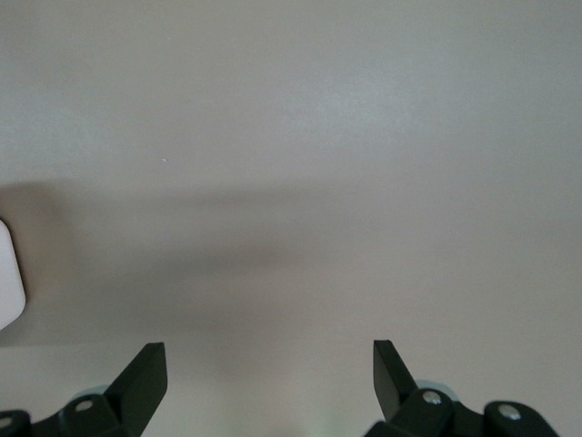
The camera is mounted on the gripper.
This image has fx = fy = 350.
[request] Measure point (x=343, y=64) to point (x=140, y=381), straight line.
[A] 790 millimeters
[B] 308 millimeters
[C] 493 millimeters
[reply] C
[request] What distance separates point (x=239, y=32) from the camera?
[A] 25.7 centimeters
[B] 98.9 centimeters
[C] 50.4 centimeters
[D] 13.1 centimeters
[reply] C
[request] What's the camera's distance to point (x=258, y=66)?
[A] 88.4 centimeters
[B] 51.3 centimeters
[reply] B
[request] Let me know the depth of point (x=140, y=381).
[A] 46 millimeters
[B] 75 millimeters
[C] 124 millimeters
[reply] C
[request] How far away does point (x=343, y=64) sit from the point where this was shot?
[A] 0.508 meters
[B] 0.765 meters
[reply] A
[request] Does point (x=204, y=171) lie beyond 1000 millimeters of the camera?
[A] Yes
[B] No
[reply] B
